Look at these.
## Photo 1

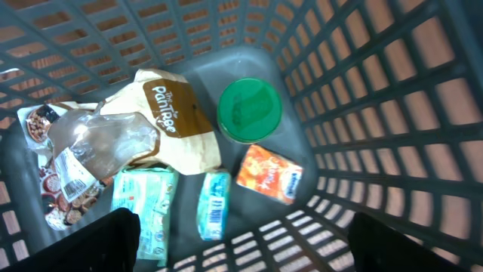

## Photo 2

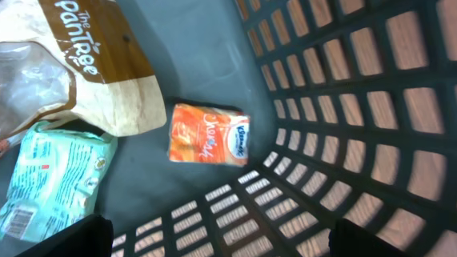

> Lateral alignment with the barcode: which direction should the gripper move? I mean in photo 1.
Left
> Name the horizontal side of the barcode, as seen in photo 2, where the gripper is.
Right
